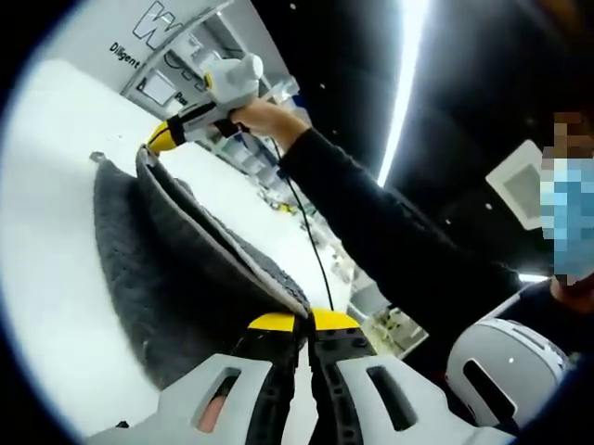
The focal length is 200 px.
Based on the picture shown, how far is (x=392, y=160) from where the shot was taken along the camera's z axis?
130.79 inches

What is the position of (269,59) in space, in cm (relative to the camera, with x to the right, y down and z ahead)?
(-51.2, -266.8, 239.4)

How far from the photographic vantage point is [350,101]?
9.708ft

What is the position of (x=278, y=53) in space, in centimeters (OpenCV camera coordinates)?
(-36.8, -283.8, 239.1)

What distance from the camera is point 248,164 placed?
3332mm

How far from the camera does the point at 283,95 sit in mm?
2552

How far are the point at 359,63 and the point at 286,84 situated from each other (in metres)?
1.133

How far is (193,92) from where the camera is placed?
1.941m

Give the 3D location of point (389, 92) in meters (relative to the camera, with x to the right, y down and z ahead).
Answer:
(1.288, -1.896, 2.204)

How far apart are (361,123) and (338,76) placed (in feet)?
3.627

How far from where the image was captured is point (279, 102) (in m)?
2.632

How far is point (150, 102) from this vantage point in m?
1.249

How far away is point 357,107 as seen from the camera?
9.770ft

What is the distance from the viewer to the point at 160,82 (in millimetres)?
1259
